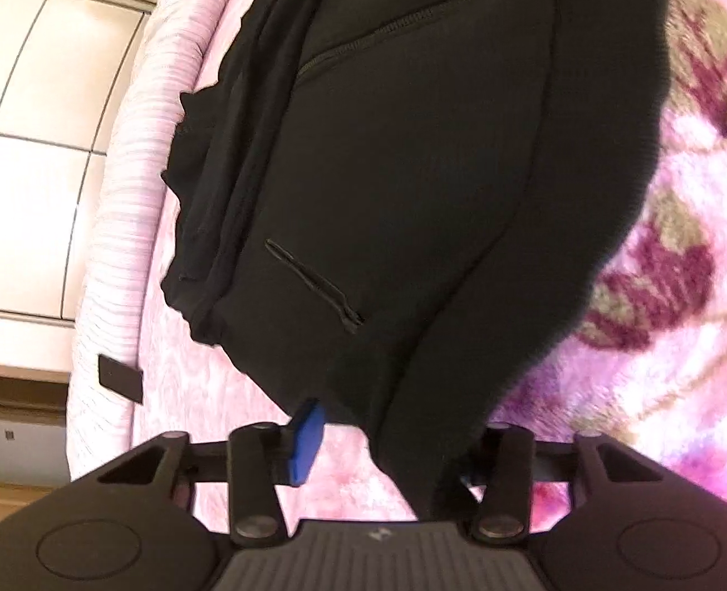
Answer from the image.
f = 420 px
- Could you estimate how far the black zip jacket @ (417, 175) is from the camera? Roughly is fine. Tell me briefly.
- Estimated at 199 mm.
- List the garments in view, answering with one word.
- Jacket
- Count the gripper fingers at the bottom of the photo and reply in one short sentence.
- There are two gripper fingers.
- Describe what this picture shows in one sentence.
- A black jacket with zips lies on pale pink bedding beside a purple and pink floral blanket, with a black two-sided gripper at the bottom of the view.
